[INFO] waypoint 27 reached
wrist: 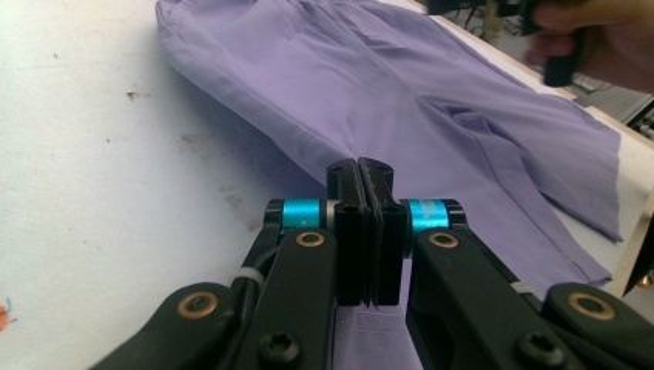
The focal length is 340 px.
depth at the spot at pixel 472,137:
11 in
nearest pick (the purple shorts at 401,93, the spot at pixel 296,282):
the spot at pixel 296,282
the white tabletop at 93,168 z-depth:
6 in
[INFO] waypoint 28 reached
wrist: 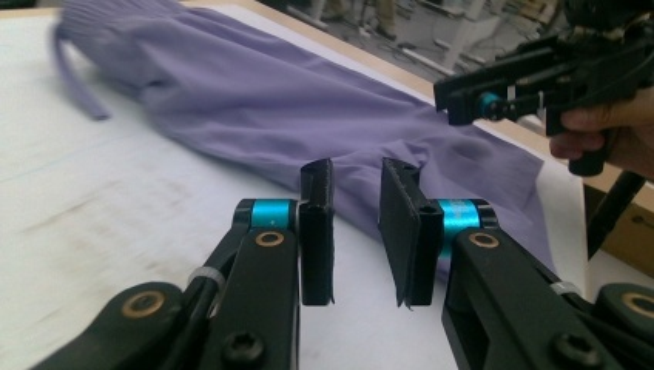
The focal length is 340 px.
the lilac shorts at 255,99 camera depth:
10 in
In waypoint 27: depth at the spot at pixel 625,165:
14 in
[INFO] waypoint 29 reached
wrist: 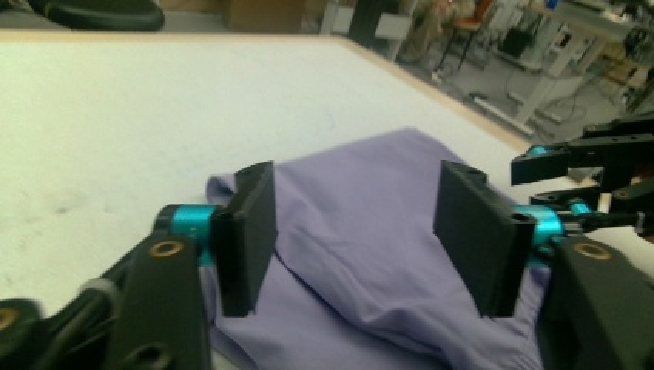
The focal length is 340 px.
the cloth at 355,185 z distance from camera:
9 in
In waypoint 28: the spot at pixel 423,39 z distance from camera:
121 in
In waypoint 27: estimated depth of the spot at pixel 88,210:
6 in
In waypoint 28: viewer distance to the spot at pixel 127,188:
7 in
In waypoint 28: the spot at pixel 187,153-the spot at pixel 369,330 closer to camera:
the spot at pixel 369,330
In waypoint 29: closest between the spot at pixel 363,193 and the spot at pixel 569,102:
the spot at pixel 363,193
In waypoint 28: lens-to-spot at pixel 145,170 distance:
8 in
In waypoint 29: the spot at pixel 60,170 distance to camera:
7 in
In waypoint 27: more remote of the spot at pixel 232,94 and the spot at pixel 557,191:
the spot at pixel 557,191
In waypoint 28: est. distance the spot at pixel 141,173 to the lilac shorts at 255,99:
4 in
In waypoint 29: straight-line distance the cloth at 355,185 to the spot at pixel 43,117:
8 in
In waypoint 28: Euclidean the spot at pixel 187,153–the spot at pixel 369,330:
6 in
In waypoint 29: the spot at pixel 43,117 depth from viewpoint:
8 in
